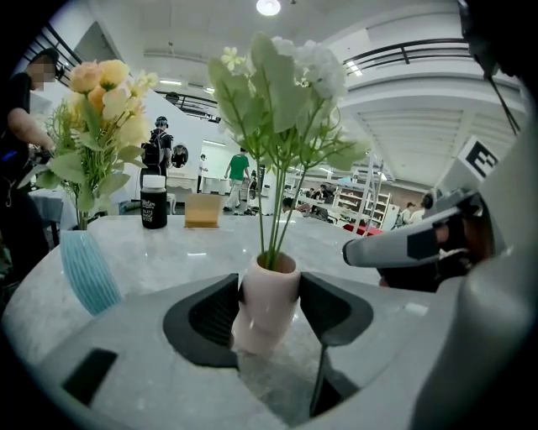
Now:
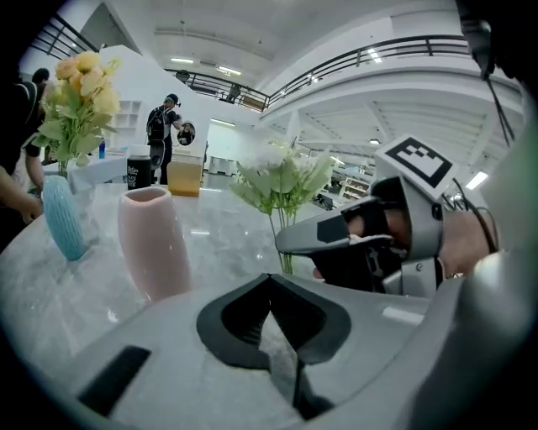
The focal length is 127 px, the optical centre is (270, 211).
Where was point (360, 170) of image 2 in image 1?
[352, 180]
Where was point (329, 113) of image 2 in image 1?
hidden
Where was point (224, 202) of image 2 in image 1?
[245, 230]
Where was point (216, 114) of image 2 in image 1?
[207, 135]
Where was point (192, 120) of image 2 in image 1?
[184, 142]
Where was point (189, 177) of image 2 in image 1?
[208, 208]
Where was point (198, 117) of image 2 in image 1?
[191, 139]
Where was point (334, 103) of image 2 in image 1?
hidden
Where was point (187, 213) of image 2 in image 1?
[215, 246]
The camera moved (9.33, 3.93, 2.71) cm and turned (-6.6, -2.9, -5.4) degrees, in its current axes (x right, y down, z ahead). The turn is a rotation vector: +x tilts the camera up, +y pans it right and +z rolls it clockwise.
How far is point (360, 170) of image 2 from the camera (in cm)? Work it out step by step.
In image 1: (352, 180)
Lens distortion: too large to triangulate
Estimated depth ≈ 148.6 cm
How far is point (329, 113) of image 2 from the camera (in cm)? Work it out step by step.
In image 1: hidden, so can't triangulate
Estimated depth ≈ 249.1 cm
